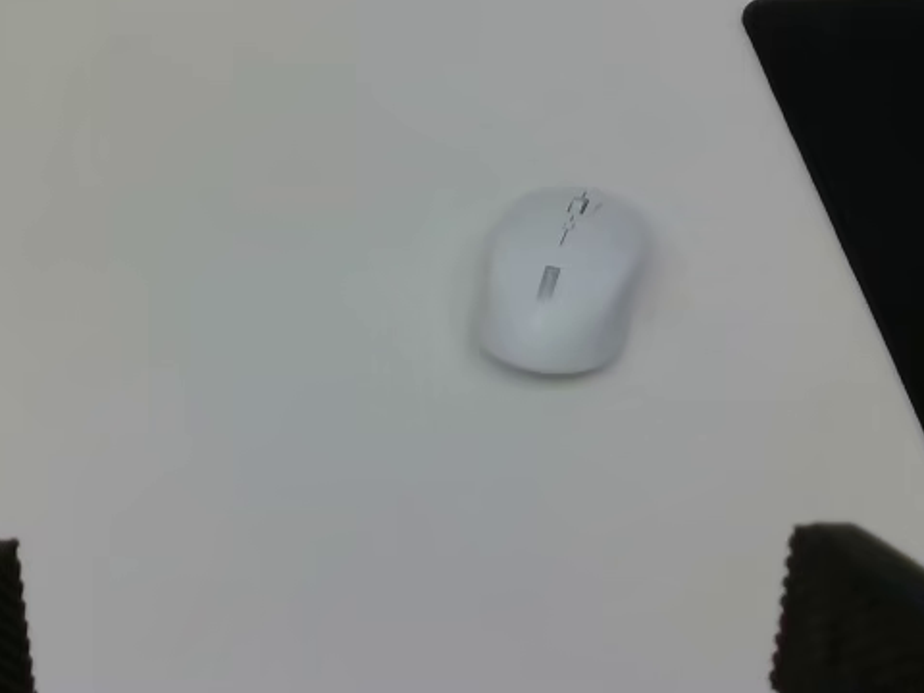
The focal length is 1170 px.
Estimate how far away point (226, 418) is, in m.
0.407
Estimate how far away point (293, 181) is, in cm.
48.0
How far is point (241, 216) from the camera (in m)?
0.469
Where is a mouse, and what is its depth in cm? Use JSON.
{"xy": [568, 249], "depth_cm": 43.2}
